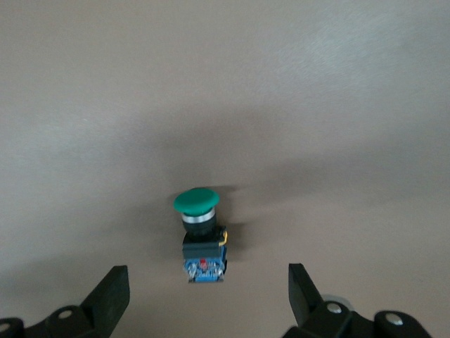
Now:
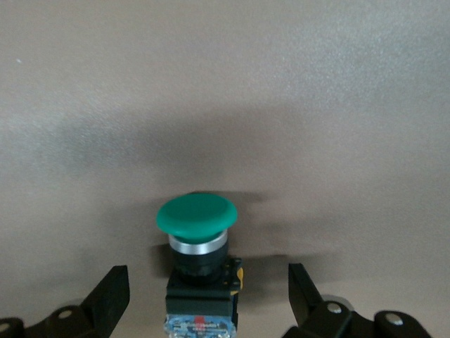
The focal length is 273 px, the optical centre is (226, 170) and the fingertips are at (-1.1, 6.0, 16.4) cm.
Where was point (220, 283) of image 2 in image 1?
[213, 239]
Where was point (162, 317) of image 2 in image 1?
[181, 261]
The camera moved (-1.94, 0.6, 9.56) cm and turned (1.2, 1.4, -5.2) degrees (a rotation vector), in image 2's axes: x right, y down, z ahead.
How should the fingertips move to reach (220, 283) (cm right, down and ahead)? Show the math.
Same point in image 1: (213, 239)
Lens distortion: small
With the camera's turn undone = (213, 239) rotated by (-1.2, -1.4, 5.2) degrees = (200, 243)
Parallax in y = 243 − 283 = -40 px
Pixels from centre = 243 − 170 = 73 px
Depth = (focal length × move down − pixels from centre × move ahead) / parallax = (273 × 0.6 − 73 × 9.56) / (-40) = (163.8 − 697.88) / (-40) = -534.08 / (-40) = 13.4 cm
Right of the camera = (x − centre x) × depth / focal length = (220 − 226) × 13.4 / 273 = -0.3 cm
Down from the camera = (y − centre y) × depth / focal length = (283 − 170) × 13.4 / 273 = 5.5 cm
Offset = (right, down, depth) − fingertips = (-0.3, 5.5, 13.4) − (-1.1, 6.0, 16.4) = (0.8, -0.5, -3.0) cm
Between the fingers? maybe
